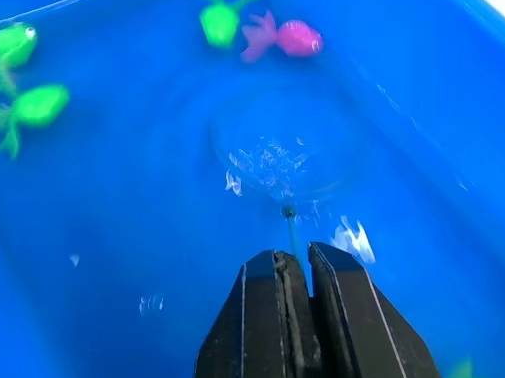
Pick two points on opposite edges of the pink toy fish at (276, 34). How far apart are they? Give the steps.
Actual size ≈ 3.1 cm
Opposite edges: (246, 37), (316, 31)
Size in the image = √((316 - 246)² + (37 - 31)²) = 70 px
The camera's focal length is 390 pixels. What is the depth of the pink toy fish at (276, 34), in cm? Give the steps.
Depth = focal length × actual size / size in the image = 390 × 3.1 / 70 = 17.3 cm
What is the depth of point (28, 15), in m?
0.16
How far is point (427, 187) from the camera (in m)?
0.16
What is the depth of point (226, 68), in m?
0.17
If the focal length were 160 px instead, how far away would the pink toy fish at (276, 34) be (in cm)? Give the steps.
Depth = focal length × actual size / size in the image = 160 × 3.1 / 70 = 7.1 cm
